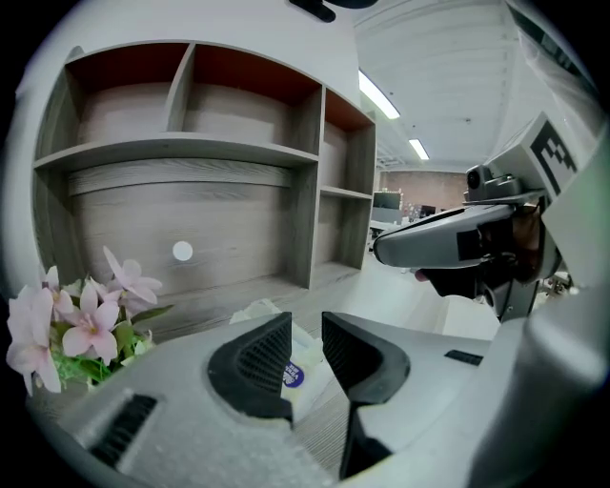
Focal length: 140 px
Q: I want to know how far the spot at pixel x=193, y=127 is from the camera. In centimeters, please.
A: The depth is 22.8 centimeters.
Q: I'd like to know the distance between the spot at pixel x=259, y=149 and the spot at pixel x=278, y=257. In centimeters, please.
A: roughly 31.3 centimeters
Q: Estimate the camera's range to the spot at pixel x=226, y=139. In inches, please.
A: 7.4 inches, roughly.
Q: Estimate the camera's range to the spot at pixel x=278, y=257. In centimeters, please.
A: 45.5 centimeters or so.
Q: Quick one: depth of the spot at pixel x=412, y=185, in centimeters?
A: About 394.1 centimeters.
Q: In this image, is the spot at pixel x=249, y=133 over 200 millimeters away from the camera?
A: Yes
